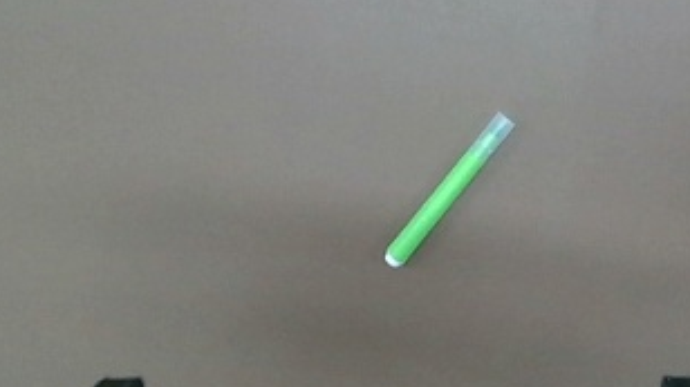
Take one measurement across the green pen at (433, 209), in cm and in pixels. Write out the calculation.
Physical size ≈ 13.3 cm
Opposite edges: (389, 265), (508, 117)
Apparent size = √((508 - 389)² + (265 - 117)²) = 190 px
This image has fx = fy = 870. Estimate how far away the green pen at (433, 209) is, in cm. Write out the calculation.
Depth = focal length × physical size / apparent size = 870 × 13.3 / 190 = 60.9 cm
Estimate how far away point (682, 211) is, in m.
0.616
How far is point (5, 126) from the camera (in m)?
0.609
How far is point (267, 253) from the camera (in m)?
0.616
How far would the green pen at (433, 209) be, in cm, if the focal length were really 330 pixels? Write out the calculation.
Depth = focal length × physical size / apparent size = 330 × 13.3 / 190 = 23.1 cm
